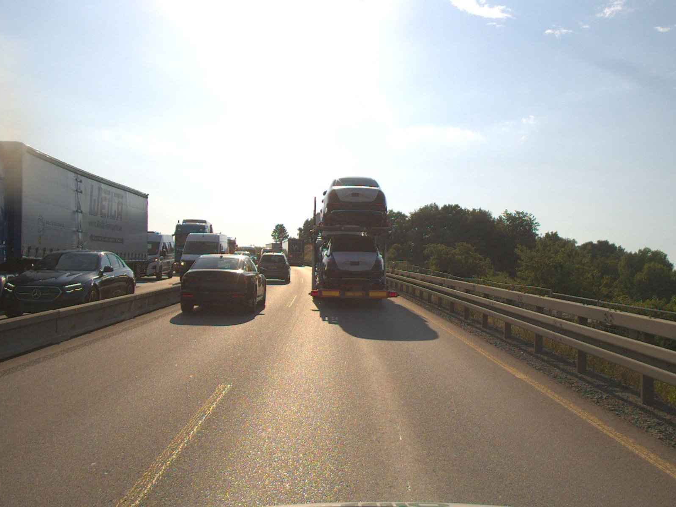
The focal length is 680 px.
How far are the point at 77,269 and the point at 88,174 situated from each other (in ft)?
19.4

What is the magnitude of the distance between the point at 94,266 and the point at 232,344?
7.09 metres

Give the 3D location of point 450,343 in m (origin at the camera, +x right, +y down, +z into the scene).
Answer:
(1.98, 1.51, 11.95)

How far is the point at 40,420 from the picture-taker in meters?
6.25

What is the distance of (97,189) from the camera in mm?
23901

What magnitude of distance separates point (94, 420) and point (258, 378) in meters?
2.42

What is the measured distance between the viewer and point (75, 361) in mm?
9723

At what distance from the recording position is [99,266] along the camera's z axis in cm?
1731

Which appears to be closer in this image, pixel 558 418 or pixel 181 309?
pixel 558 418

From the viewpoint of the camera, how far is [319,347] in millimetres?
11444

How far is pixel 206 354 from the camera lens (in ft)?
34.1

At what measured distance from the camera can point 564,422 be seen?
20.8ft

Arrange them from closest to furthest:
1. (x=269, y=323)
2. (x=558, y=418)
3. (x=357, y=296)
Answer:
(x=558, y=418), (x=269, y=323), (x=357, y=296)

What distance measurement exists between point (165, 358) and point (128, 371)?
1.18m

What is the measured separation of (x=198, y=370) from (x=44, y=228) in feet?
40.1

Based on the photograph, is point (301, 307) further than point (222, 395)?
Yes

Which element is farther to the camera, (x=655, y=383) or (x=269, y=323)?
(x=269, y=323)

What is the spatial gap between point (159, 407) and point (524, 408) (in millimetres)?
3635

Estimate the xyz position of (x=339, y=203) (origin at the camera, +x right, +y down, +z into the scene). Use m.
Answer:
(0.03, -1.36, 19.38)

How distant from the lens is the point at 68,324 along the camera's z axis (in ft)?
39.3

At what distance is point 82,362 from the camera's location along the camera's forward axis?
369 inches

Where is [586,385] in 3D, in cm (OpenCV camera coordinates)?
(302, 153, 821)

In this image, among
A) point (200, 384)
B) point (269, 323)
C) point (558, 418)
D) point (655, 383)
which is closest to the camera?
point (558, 418)
